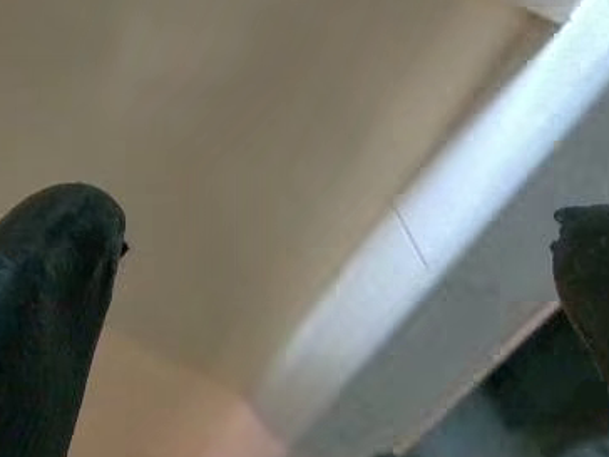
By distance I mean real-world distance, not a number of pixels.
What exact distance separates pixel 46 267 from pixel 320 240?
0.460m

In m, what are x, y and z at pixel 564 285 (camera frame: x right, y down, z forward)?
(0.039, 0.008, 0.103)

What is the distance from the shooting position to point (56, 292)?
0.077 metres

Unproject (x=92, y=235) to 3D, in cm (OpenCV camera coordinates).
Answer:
(-2.8, 0.1, 8.9)

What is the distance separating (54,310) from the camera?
77mm

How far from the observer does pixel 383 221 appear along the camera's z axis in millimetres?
535

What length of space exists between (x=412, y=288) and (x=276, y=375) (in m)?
0.193

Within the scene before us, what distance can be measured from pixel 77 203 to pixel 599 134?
38.0 centimetres

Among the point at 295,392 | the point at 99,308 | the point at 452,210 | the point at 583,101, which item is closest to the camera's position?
the point at 99,308

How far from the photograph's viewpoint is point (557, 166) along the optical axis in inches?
16.37

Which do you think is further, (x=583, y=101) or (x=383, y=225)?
(x=383, y=225)

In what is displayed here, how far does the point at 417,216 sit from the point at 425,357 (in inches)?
4.49

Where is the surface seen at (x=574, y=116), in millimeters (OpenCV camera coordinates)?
(160, -67, 400)

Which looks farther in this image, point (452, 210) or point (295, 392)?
point (295, 392)

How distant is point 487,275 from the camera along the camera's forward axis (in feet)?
1.570

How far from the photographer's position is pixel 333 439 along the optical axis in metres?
0.613

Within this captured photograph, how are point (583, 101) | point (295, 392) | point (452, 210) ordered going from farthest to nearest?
point (295, 392), point (452, 210), point (583, 101)

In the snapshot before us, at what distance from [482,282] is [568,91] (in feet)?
0.484

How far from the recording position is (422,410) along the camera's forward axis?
0.612 metres

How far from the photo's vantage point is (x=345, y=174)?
486 millimetres

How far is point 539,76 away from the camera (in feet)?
1.382

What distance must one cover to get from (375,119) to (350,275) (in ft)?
0.526
